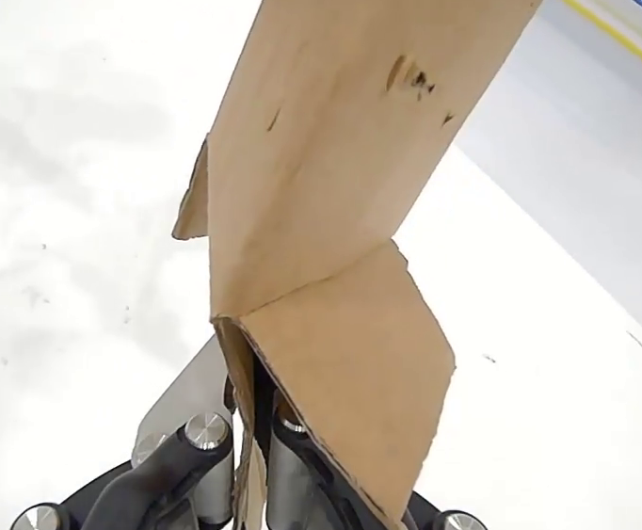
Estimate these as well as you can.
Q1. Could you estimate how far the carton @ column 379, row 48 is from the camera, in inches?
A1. 2.7 in.

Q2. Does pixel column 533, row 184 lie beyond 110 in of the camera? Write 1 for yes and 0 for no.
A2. 0

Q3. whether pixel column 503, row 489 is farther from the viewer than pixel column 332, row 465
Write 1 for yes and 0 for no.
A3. 1

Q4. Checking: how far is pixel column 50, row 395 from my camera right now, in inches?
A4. 10.0 in.

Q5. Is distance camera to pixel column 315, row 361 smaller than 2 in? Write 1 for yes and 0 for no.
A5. 0

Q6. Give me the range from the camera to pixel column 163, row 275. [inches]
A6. 12.5 in.

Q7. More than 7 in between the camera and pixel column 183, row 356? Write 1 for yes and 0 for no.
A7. 1

